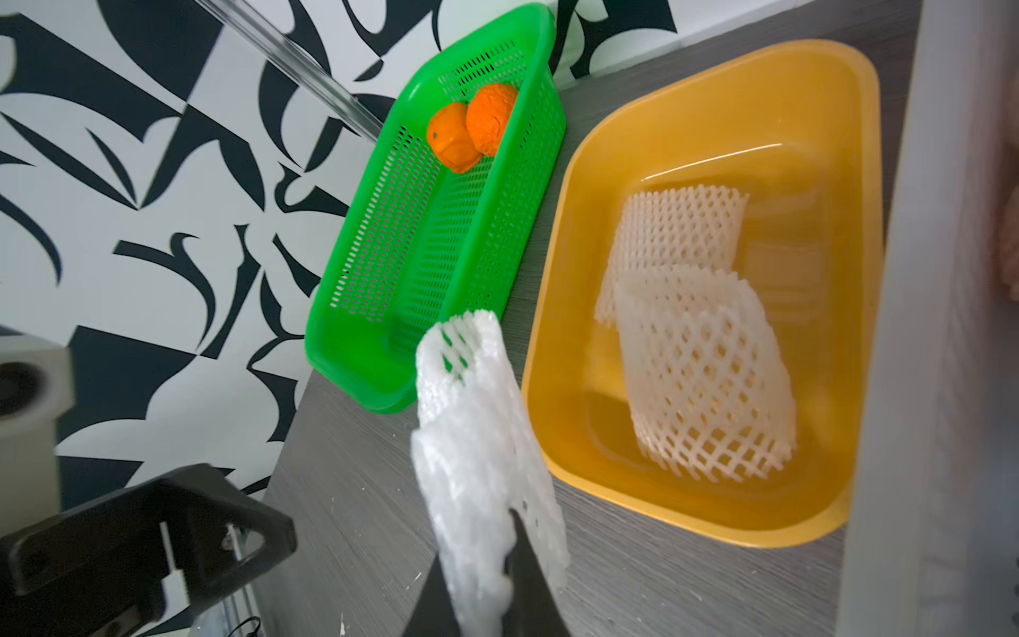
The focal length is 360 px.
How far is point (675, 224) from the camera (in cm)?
22.9
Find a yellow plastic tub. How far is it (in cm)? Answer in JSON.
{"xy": [769, 127], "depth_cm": 23.0}
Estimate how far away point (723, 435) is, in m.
0.17
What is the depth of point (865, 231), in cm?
14.6
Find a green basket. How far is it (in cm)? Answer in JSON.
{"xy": [437, 229], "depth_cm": 48.8}
